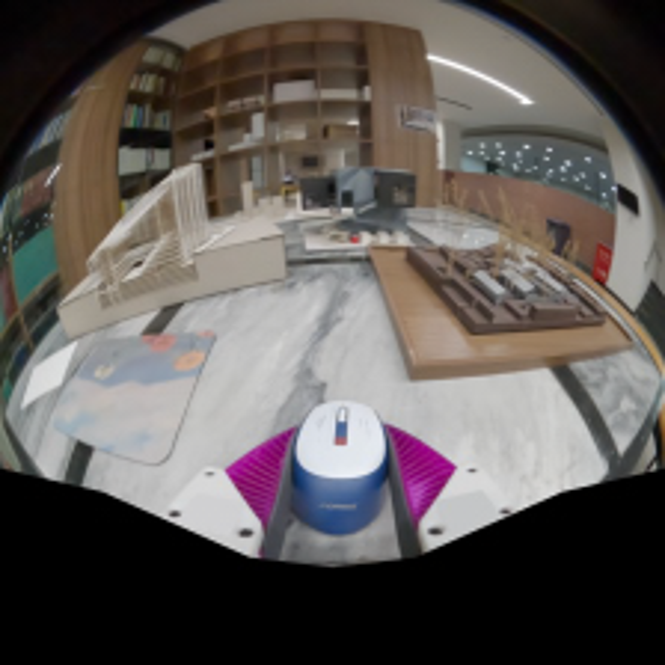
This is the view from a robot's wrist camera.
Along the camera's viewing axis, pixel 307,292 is 42.9 cm out.
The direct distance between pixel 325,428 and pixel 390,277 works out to 36.1 cm.
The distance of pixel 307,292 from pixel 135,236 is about 41.6 cm.
